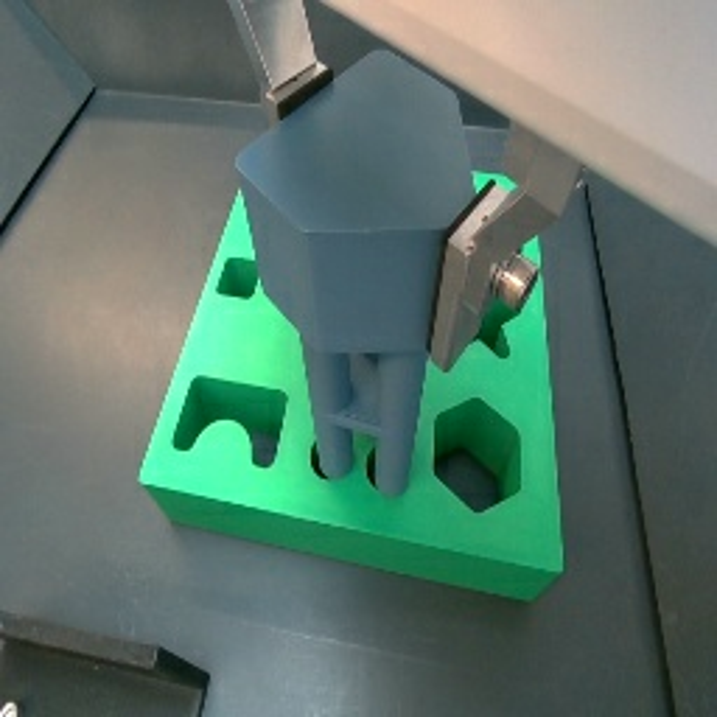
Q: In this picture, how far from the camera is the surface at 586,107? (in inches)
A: 2.5
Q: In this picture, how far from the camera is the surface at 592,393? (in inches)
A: 12.5
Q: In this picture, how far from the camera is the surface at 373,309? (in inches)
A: 5.4
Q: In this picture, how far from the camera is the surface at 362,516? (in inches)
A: 9.0
